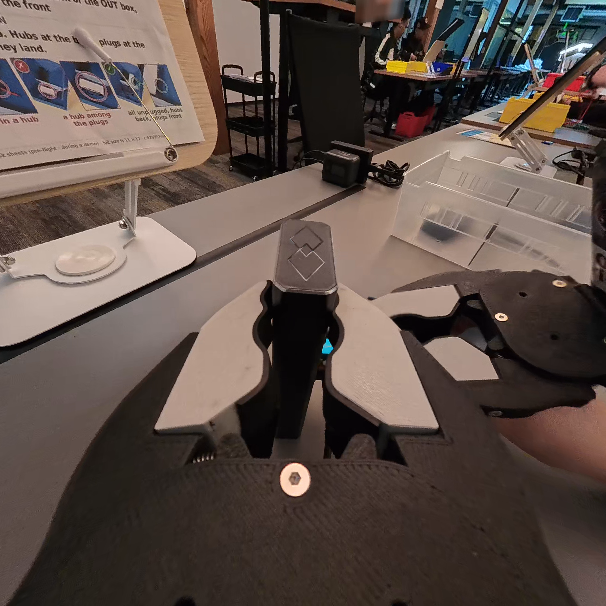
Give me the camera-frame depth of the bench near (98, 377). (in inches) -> around 9.0 in
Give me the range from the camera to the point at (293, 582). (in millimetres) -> around 38 mm
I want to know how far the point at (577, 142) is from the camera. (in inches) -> around 48.0 in
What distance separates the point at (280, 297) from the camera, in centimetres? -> around 9.4 cm
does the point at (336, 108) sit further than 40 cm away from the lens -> yes
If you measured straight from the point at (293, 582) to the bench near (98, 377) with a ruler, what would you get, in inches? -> around 10.4 in
